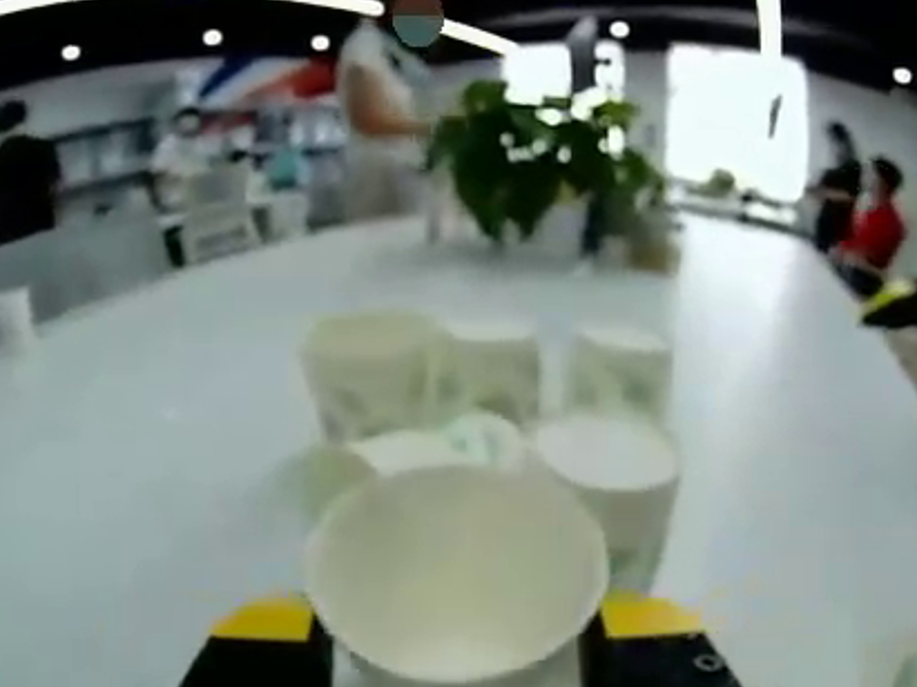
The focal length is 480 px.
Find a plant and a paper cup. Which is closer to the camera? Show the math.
Plant: at (516, 159), depth ≈ 66.0 cm
Paper cup: at (367, 362), depth ≈ 24.0 cm
Compare the depths: 24.0 < 66.0
Closer: paper cup
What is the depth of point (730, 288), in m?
0.663
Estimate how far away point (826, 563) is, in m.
0.184
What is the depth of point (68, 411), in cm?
36.6
